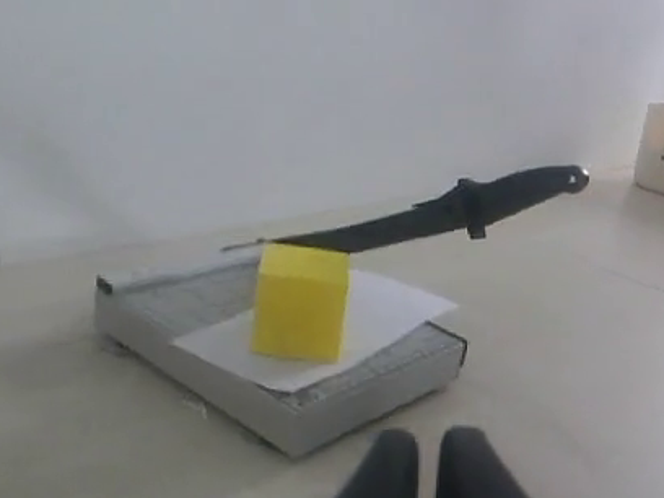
How wide is the yellow cube where the fingers would close on it? 6.1 centimetres
In the actual world, the paper seen at (x=388, y=310) is how far from the yellow cube seen at (x=301, y=282)? 12.9 centimetres
Depth comparison between the paper and the yellow cube: which is farther? The paper
